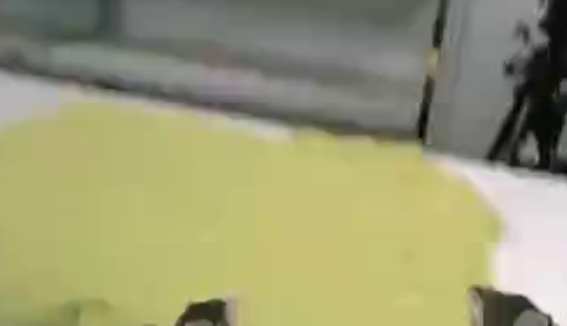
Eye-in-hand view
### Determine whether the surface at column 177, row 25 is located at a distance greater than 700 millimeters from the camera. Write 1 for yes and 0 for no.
1

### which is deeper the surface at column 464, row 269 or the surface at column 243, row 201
the surface at column 243, row 201

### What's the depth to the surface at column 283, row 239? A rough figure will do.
365 millimeters

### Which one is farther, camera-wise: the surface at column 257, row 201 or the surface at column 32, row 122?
the surface at column 32, row 122

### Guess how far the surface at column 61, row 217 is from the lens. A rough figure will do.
377 millimeters

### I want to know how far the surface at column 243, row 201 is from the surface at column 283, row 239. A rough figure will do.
59 millimeters

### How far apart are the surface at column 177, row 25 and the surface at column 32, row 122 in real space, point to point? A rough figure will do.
878 millimeters

